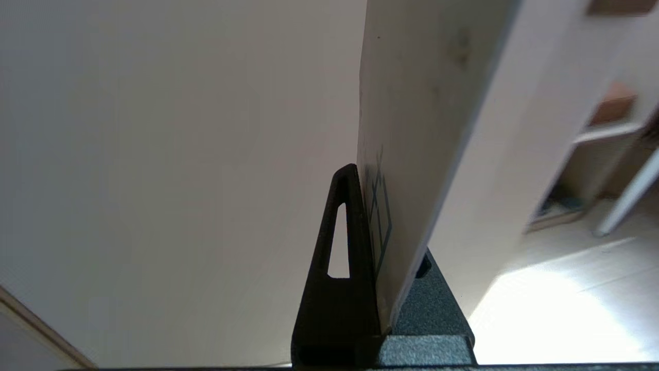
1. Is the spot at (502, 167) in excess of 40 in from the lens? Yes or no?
no
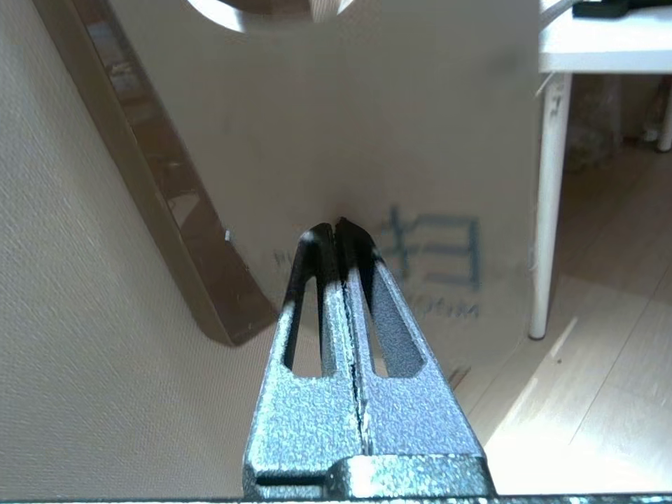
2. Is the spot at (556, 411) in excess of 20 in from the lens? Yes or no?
yes
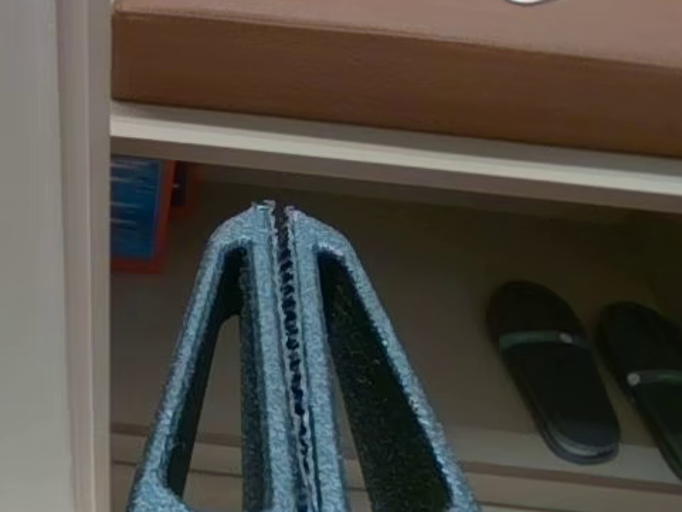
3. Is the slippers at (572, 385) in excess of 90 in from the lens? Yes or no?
no
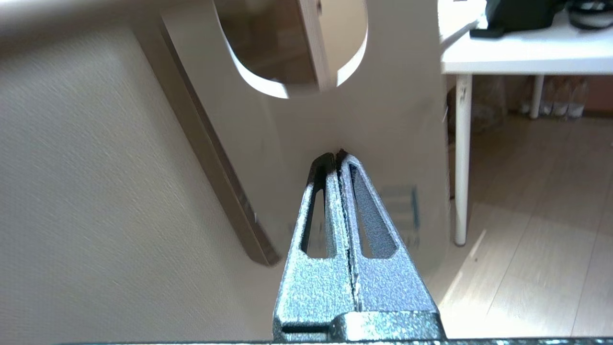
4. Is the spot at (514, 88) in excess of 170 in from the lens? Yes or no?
no
